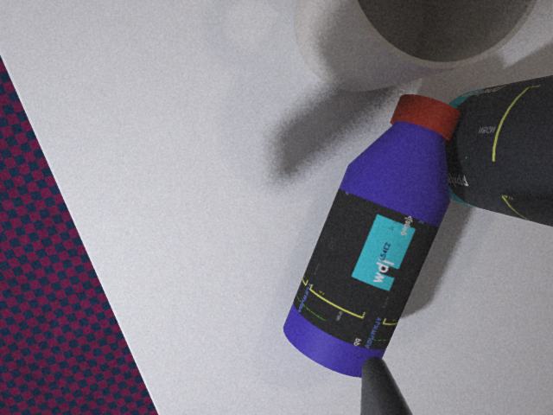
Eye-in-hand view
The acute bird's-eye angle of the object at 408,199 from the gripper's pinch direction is 69°.
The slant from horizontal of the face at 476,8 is 89°.
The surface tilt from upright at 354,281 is 62°.
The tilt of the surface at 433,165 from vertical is 62°.
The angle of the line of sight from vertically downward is 13°.
